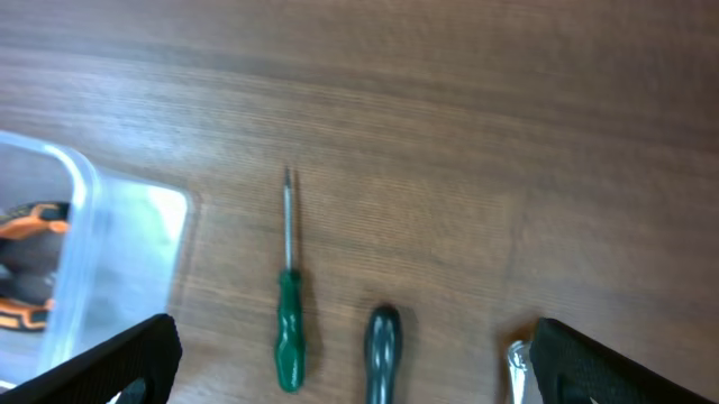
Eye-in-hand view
**Could you estimate how far pixel [160, 66] is from the camera? No need to be exact.**
~0.25 metres

**Please tell me the depth of pixel [694, 175] as seen from the camera. No need to be exact.**
~0.22 metres

**Could you work out the distance between pixel [194, 92] and pixel [358, 366]? No need to be exact.**
~0.21 metres

**What's the camera's distance to pixel [185, 107]? No need to be exact.**
~0.25 metres

**Tell me how far into the scene pixel [358, 366] sits, measured from the camera. No need to be exact.**
~0.23 metres

**Please give distance of pixel [185, 107] from pixel [230, 64]. No need to be exact.**
~0.04 metres

